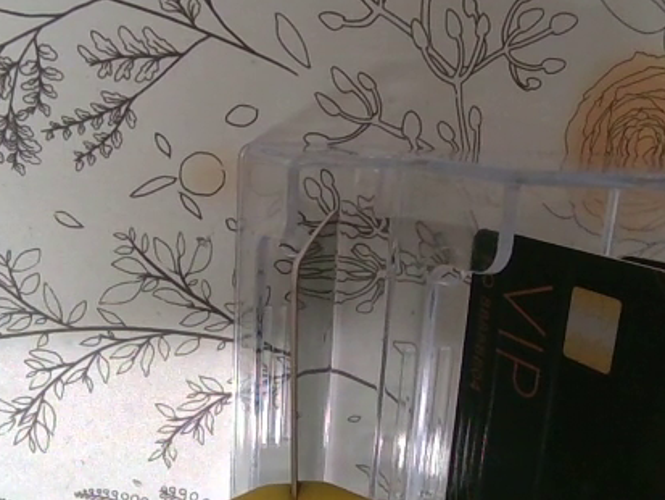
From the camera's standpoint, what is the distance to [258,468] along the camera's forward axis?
14.0cm

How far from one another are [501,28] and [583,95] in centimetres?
2.4

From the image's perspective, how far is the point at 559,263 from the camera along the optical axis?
0.096 m

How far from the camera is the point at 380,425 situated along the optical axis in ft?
0.472

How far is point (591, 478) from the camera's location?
9.2cm

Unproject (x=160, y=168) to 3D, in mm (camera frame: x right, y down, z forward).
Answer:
(-34, -16, 122)

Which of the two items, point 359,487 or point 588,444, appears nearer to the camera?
point 588,444

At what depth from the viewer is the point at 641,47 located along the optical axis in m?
0.139

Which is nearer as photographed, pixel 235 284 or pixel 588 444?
pixel 588 444

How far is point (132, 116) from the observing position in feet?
0.391

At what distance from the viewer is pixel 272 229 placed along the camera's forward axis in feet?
0.424

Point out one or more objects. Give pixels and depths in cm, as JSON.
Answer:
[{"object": "thin credit card", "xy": [295, 371], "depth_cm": 13.0}]

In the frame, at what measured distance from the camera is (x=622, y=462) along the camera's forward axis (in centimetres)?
8.8

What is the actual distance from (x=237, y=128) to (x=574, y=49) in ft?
0.236

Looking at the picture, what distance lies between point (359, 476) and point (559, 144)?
0.087m

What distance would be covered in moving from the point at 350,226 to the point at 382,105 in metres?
0.025

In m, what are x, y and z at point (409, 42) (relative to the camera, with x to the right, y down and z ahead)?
(0.015, -0.041, 0.128)
